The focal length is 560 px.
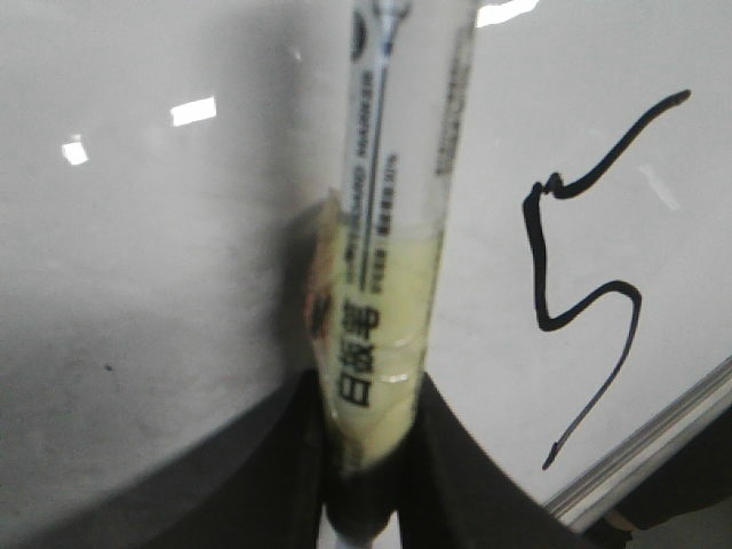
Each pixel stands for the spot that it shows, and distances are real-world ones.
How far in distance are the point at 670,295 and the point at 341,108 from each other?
13.3 centimetres

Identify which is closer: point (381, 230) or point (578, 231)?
point (381, 230)

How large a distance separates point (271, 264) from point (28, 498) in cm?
5.4

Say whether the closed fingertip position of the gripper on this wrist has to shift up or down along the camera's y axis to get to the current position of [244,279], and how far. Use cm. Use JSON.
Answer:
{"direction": "up", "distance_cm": 2.8}

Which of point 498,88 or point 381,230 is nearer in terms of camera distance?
point 381,230

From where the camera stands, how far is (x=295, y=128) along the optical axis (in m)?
0.097

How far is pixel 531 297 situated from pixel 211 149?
8.9 cm

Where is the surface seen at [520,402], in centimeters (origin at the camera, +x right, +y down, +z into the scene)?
(4.2, 4.1, 15.4)

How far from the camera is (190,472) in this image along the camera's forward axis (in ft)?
0.351

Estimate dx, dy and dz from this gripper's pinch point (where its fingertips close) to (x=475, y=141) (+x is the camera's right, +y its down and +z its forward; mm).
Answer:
(23, -56, 1)

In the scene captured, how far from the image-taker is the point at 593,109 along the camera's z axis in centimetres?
13.2

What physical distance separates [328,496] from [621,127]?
0.357ft

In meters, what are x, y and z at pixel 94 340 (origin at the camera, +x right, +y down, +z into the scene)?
(-0.043, 0.014, 0.090)

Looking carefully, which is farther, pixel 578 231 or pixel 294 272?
pixel 578 231

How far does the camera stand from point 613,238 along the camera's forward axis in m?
0.152

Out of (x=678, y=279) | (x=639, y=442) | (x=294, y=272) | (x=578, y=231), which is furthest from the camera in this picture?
(x=639, y=442)

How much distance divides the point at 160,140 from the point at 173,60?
0.039ft

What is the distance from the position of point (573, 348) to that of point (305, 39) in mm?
114

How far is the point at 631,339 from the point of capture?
0.574ft

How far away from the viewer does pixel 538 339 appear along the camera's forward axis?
0.149 metres

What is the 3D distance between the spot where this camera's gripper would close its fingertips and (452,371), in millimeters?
29

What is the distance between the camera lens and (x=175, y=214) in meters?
0.091

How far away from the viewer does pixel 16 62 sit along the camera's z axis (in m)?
0.075

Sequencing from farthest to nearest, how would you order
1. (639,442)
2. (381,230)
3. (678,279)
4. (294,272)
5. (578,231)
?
(639,442), (678,279), (578,231), (294,272), (381,230)

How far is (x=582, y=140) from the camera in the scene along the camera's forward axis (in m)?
0.134

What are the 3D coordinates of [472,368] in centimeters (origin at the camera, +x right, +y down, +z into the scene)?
(2.6, 2.9, 13.9)

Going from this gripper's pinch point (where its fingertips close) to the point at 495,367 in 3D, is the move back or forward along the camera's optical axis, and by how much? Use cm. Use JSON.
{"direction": "forward", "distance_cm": 2.7}
